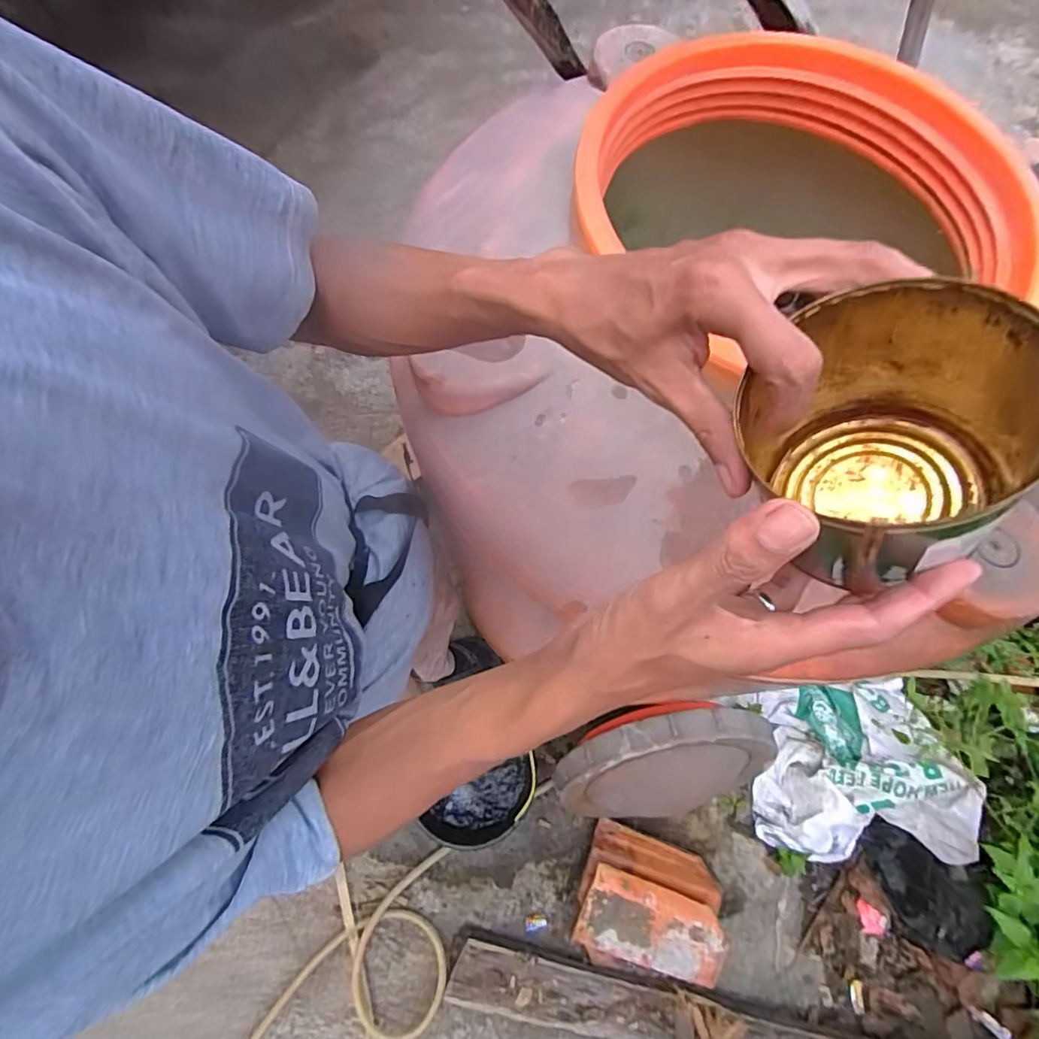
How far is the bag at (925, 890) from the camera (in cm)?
120.8
